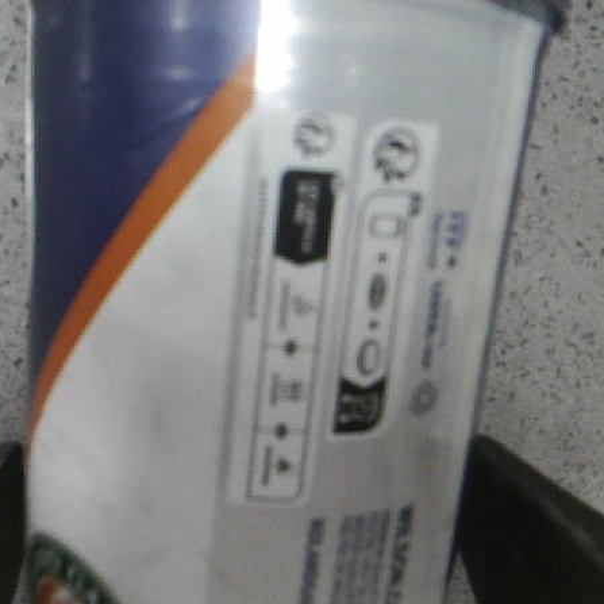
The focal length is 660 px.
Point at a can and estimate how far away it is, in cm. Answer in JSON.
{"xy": [272, 183], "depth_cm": 7.7}
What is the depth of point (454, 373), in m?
0.08
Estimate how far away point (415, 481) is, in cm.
8.3
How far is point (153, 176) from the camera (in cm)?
7.8
